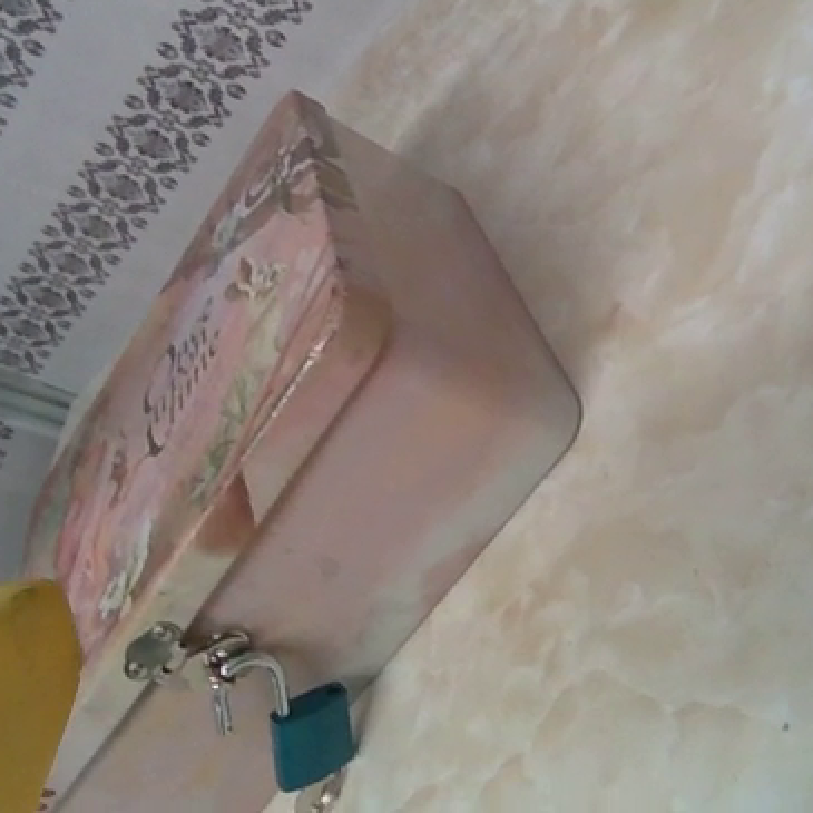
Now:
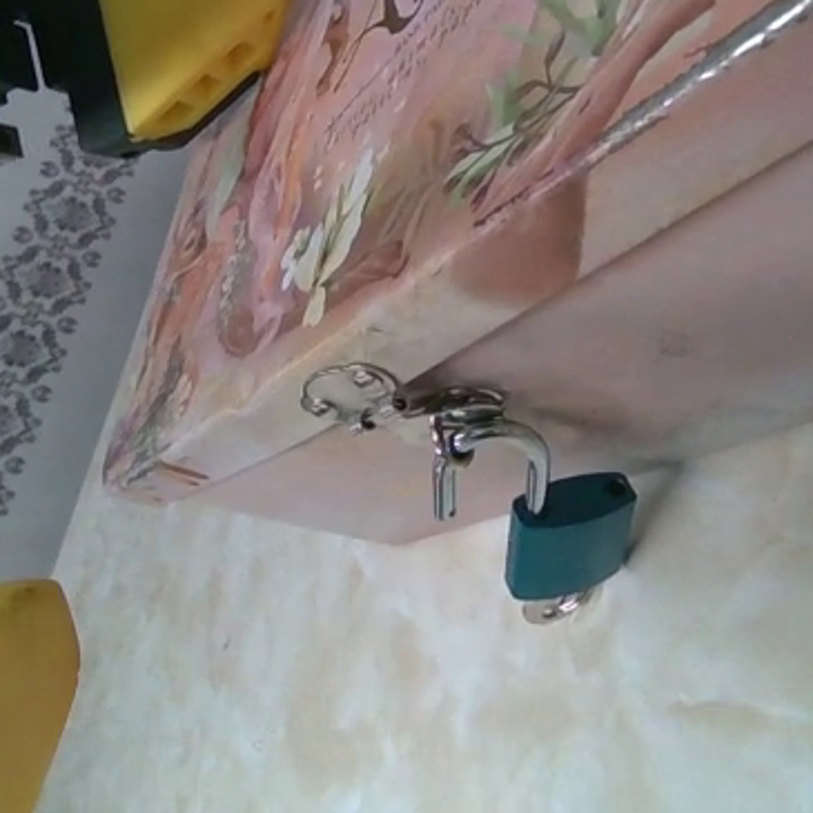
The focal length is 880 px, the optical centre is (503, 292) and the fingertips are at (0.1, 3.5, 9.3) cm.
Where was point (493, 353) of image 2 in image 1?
[231, 597]
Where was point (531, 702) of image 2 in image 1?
out of view
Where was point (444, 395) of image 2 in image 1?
[210, 641]
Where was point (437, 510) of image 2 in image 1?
[220, 726]
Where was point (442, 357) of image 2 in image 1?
[201, 603]
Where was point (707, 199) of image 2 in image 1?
[295, 469]
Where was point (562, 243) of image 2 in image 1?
[242, 508]
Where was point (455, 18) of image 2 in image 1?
[187, 435]
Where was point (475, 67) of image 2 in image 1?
[197, 451]
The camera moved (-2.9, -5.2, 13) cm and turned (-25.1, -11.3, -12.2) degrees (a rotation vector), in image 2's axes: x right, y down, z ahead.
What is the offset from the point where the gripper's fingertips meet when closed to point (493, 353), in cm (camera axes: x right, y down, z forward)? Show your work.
In image 1: (231, 597)
Lens distortion: small
Corrected for the turn = (231, 597) rotated by (25.1, 11.3, 12.2) degrees = (407, 156)
Parallax in y = 156 - 353 = -197 px
Pixels from centre = 156 - 292 = -136 px
Depth = (focal length × move down - pixels from centre × move ahead) / parallax = (880 × (-5.2) - (-136) × 13) / (-197) = (-4576 - (-1768)) / (-197) = -2808 / (-197) = 14.3 cm
Right of the camera = (x - centre x) × depth / focal length = (493 - 503) × 14.3 / 880 = -0.2 cm
Down from the camera = (y - centre y) × depth / focal length = (353 - 292) × 14.3 / 880 = 1.0 cm
Offset = (right, down, depth) - fingertips = (-0.2, 1.0, 14.3) - (0.1, 3.5, 9.3) = (-0.3, -2.5, 5.0) cm
Between the fingers? no
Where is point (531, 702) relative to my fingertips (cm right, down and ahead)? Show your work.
In image 1: out of view, so can't triangulate
Estimated depth ≈ 19.6 cm
Right of the camera = (x - centre x) × depth / focal length = (531 - 503) × 19.6 / 880 = 0.6 cm
Down from the camera = (y - centre y) × depth / focal length = (702 - 292) × 19.6 / 880 = 9.1 cm
Offset = (right, down, depth) - fingertips = (0.6, 9.1, 19.6) - (0.1, 3.5, 9.3) = (0.5, 5.6, 10.3) cm
Between the fingers? no
